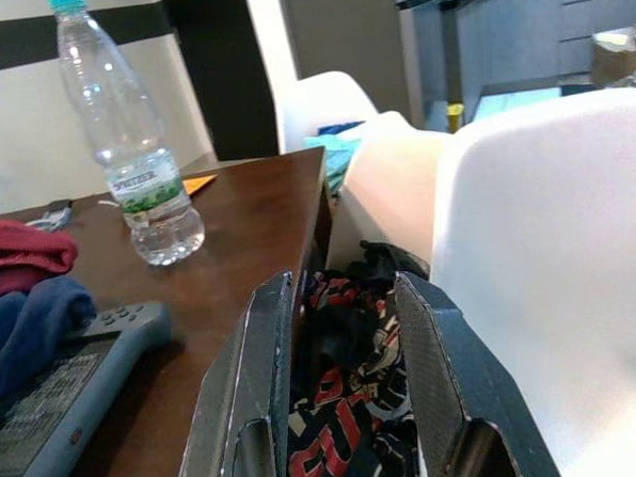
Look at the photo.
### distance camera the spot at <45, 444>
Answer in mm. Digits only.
247

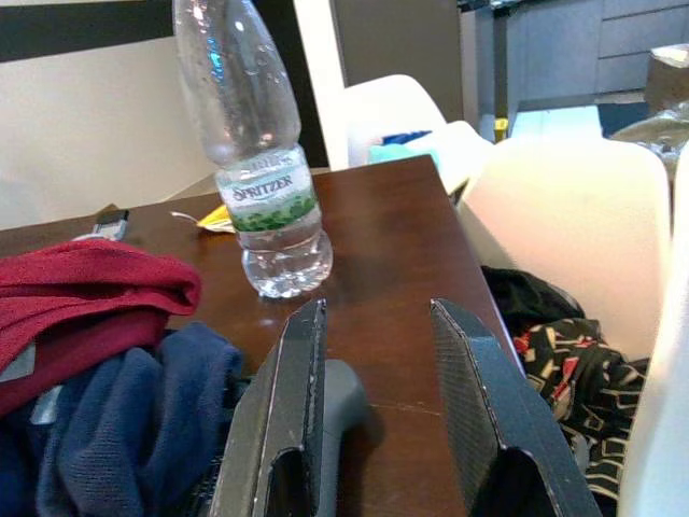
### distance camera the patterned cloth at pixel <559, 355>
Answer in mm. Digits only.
490

